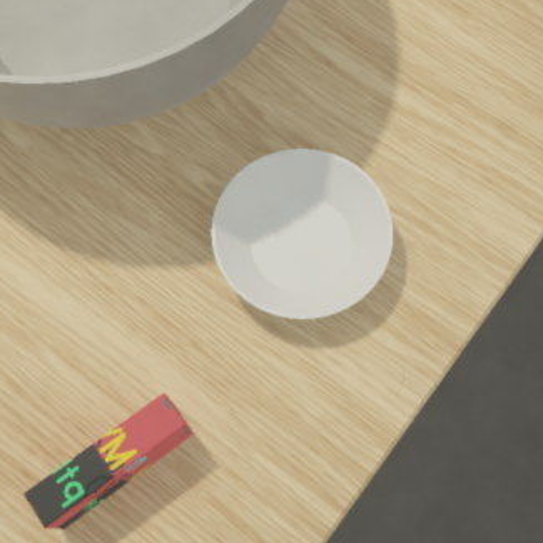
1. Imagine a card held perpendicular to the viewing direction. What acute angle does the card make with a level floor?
18°
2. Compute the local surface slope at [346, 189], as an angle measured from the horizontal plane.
46°
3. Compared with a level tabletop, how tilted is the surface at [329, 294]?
45°
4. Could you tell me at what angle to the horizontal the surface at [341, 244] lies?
0°
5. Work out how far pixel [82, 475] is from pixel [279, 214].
164 mm
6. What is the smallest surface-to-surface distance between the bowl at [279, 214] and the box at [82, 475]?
59 mm
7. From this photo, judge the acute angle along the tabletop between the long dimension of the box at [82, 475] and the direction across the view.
36°
